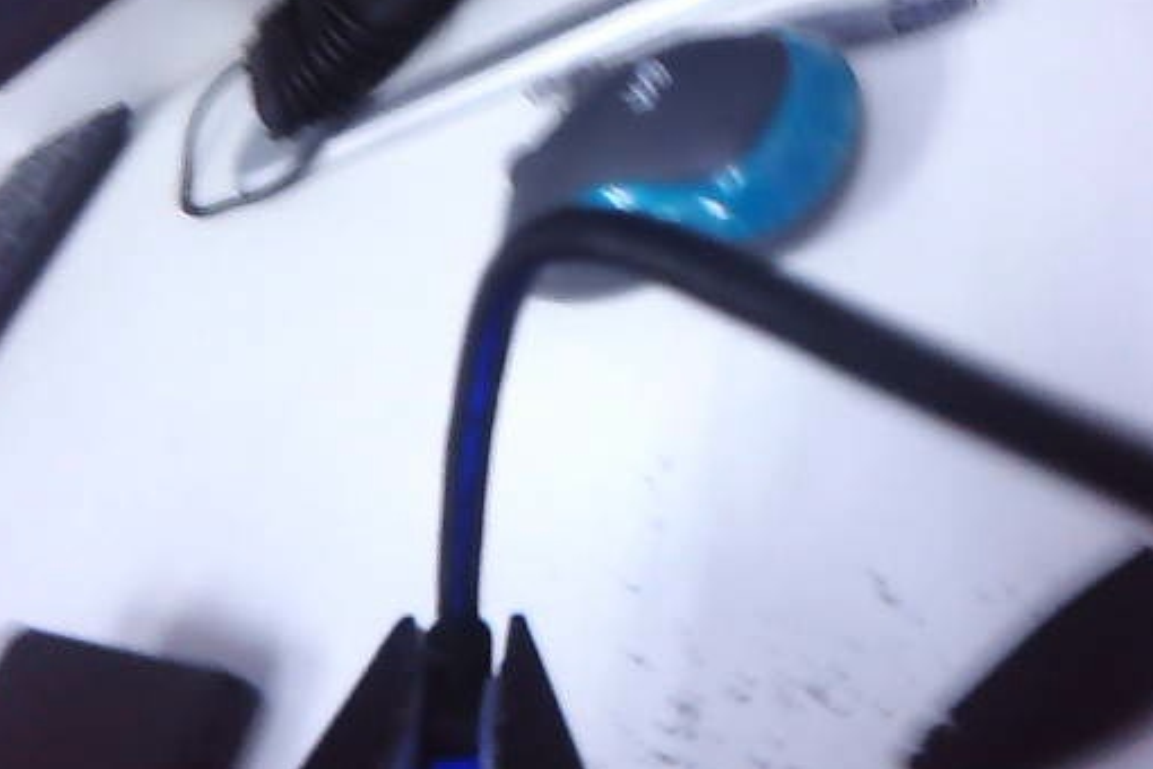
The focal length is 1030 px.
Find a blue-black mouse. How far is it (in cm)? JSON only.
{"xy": [722, 136], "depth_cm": 20.5}
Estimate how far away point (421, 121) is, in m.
0.37
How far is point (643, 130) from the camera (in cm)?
21.5
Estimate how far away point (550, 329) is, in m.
0.25
